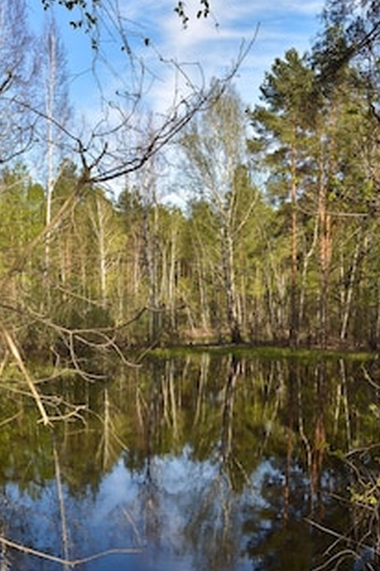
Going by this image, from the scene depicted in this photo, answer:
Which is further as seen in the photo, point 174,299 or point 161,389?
point 174,299

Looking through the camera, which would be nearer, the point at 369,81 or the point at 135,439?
the point at 369,81

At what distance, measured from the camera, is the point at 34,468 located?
10226 mm

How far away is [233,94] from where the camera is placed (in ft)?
104

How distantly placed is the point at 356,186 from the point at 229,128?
81.8 feet

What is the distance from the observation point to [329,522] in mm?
7370

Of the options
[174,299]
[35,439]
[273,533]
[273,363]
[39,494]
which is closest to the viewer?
[273,533]

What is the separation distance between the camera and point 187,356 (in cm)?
3106

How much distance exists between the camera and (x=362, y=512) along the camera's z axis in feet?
22.5

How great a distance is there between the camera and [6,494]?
8.72 m

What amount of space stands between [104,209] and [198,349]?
8913 millimetres

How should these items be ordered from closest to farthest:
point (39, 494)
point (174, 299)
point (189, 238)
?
point (39, 494) < point (174, 299) < point (189, 238)

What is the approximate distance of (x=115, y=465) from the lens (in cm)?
1073

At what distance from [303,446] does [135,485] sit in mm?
3533

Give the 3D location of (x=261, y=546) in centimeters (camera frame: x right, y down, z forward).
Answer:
(83, 304, 686)

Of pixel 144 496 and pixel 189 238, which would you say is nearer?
pixel 144 496

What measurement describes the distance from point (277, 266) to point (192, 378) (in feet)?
66.8

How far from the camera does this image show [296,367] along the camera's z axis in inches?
958

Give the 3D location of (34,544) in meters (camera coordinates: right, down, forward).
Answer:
(-1.80, 2.98, 6.82)

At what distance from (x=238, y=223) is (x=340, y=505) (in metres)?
26.6

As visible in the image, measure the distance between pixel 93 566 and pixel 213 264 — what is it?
109ft

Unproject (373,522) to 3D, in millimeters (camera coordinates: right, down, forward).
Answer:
(2118, 2723, 6778)

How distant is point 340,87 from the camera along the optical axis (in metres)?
11.4
